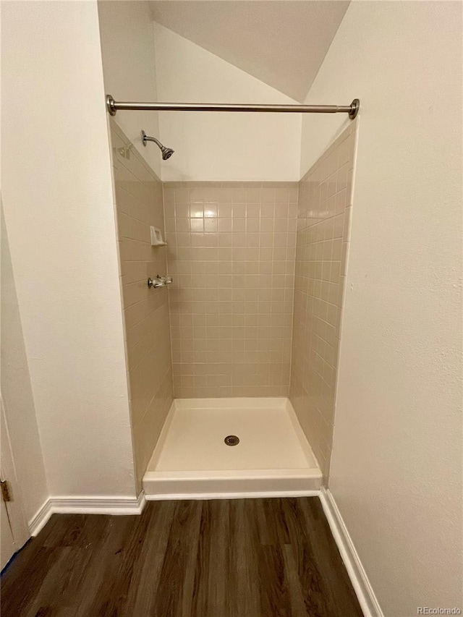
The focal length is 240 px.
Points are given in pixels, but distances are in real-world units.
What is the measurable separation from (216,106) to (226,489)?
70.1 inches

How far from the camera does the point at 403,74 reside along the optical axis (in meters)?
0.68

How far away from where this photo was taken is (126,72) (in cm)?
107

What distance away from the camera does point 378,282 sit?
0.80 meters

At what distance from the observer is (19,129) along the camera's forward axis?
0.87 metres

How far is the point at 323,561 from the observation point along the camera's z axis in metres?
0.98

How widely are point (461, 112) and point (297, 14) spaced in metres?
1.11

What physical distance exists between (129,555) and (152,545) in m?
0.09

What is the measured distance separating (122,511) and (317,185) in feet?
6.51

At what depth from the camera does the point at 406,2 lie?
65 cm

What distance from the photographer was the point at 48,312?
1.00 meters

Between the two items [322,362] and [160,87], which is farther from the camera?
[160,87]

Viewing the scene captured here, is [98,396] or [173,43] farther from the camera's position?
[173,43]

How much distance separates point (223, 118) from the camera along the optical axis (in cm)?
163

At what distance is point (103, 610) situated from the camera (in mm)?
844

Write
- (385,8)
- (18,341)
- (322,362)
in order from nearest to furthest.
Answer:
(385,8) → (18,341) → (322,362)

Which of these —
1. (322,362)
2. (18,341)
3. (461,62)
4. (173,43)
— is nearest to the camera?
(461,62)

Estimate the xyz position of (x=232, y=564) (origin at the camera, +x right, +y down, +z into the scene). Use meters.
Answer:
(0.00, 1.03, 0.97)

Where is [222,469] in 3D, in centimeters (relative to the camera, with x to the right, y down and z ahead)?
(-5, 89, 133)

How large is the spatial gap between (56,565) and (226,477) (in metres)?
0.75

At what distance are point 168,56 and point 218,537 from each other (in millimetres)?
2692

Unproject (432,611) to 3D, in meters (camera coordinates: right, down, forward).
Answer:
(0.47, 0.71, 0.56)
